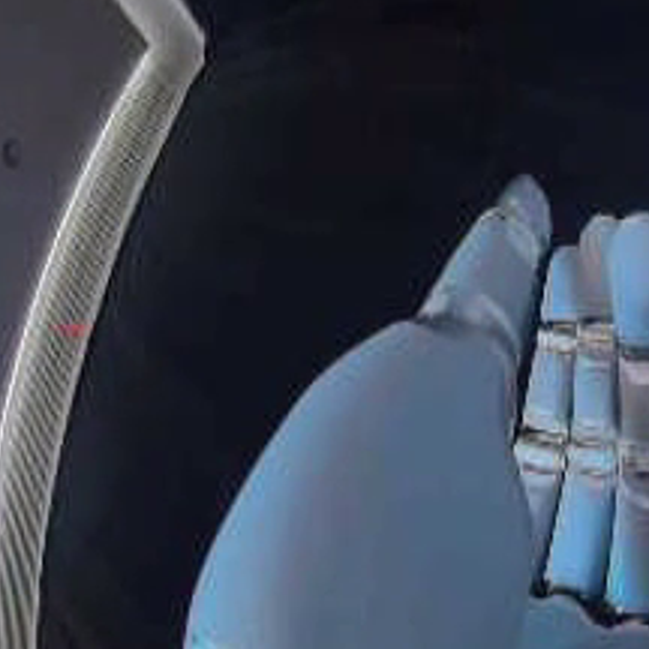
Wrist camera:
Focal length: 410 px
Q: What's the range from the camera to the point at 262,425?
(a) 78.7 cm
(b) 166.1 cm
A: a
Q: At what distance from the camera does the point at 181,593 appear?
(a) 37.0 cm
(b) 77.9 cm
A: b
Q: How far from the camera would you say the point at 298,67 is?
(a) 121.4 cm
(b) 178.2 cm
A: a
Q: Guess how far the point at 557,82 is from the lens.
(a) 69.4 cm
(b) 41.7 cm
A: a
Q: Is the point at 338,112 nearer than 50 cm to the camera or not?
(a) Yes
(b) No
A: b
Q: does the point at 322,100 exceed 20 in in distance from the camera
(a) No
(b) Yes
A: b
